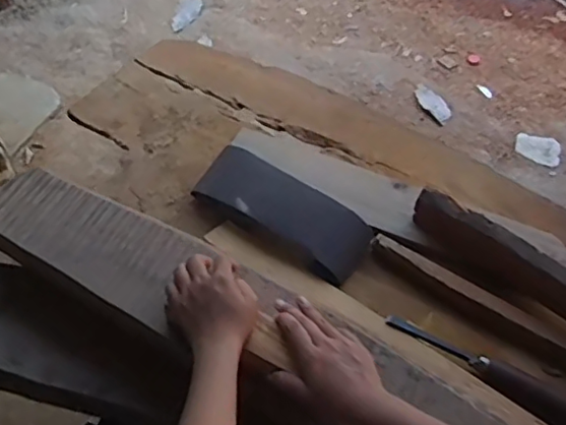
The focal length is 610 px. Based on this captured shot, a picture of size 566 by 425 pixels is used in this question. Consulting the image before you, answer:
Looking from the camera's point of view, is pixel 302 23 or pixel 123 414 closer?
pixel 123 414

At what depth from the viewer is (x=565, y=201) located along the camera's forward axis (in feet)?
6.347

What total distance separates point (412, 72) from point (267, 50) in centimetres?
54.8

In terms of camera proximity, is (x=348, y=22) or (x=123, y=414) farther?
(x=348, y=22)

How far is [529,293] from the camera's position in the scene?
0.842 m

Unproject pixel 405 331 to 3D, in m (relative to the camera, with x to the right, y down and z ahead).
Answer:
(0.165, 0.160, 0.814)

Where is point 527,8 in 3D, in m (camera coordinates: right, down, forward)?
(1.025, -0.853, 2.541)

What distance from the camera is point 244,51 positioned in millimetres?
2295

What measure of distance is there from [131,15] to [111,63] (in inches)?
11.93

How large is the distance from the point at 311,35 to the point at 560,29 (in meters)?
1.023

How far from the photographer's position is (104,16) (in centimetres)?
232.7

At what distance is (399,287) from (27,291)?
499mm

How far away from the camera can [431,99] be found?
2.147m

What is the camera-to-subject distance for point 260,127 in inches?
41.53

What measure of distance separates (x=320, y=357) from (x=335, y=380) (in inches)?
1.09

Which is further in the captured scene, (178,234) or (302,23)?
(302,23)

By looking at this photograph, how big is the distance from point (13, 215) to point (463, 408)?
561mm

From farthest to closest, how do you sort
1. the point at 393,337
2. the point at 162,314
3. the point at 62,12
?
the point at 62,12, the point at 393,337, the point at 162,314

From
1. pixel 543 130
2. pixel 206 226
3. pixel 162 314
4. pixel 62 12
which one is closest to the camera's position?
pixel 162 314

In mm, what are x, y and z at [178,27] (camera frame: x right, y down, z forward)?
(-400, -705, 2322)

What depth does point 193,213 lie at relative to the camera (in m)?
0.949

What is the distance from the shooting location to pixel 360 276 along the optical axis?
0.886 meters

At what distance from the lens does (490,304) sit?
830 millimetres
